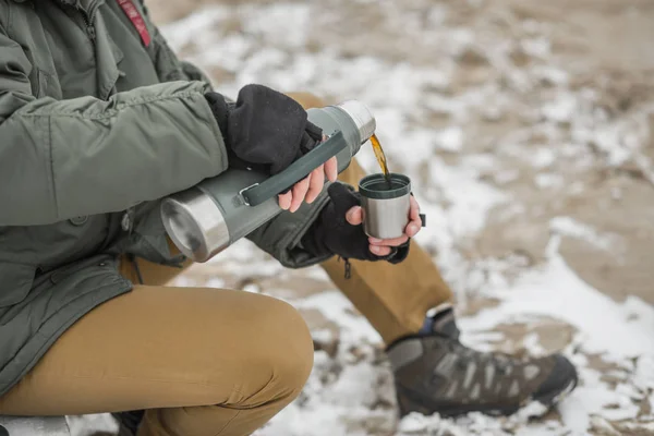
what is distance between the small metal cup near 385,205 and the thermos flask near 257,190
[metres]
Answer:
About 0.247 metres.
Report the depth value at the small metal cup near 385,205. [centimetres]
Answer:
About 163.3 centimetres.
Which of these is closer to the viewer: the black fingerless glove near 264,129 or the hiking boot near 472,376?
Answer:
The black fingerless glove.
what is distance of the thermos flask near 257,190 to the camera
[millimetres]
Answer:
About 1452 millimetres.
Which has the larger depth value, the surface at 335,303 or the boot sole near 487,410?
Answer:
The surface at 335,303.
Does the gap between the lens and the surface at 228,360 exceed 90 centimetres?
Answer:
Yes.
